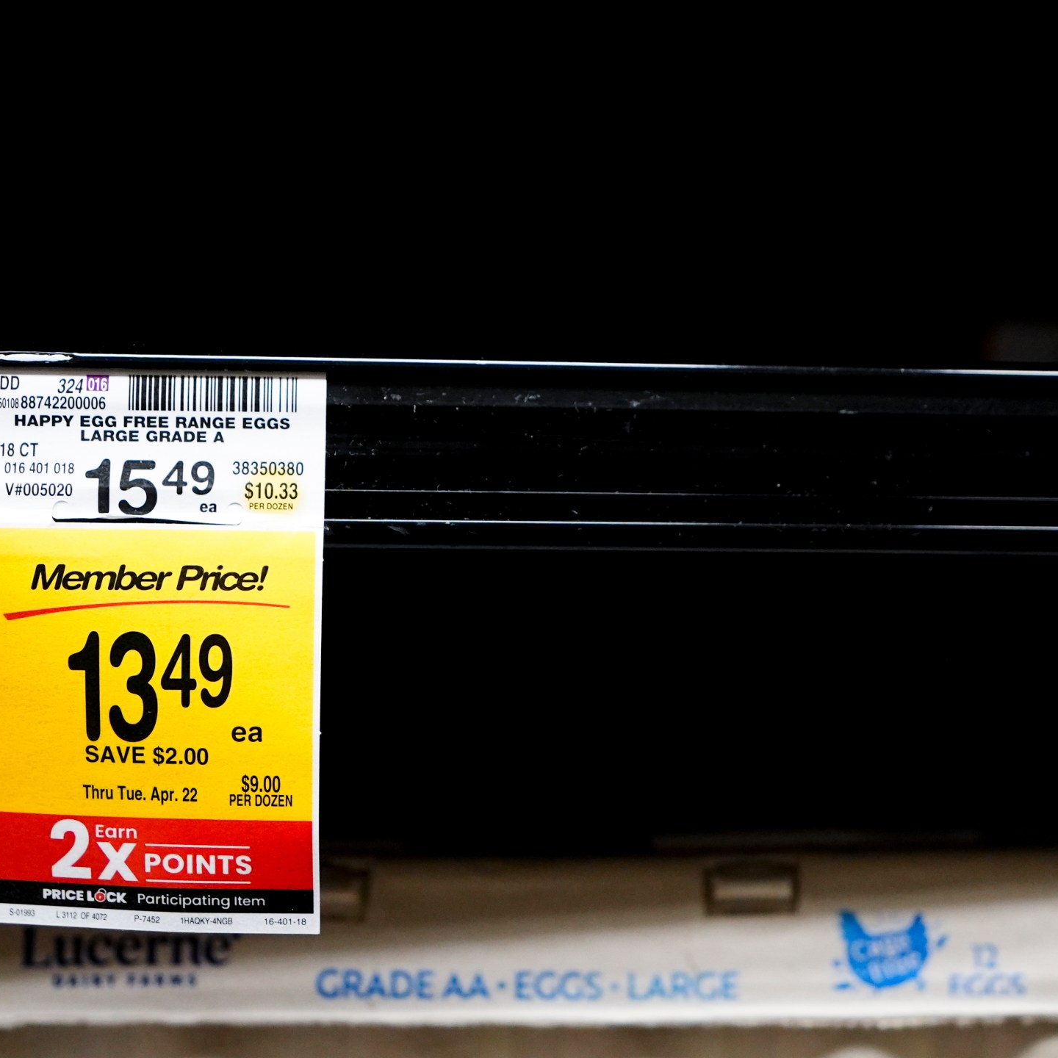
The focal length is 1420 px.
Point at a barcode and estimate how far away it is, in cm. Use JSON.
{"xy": [212, 394], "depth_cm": 27.9}
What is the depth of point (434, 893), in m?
0.347
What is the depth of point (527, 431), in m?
0.283
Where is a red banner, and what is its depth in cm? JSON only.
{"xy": [150, 849], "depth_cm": 29.0}
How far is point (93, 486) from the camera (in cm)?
28.1
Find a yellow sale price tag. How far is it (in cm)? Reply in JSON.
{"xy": [146, 650], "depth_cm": 28.4}
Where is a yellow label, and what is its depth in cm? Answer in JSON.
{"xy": [150, 671], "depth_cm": 28.6}
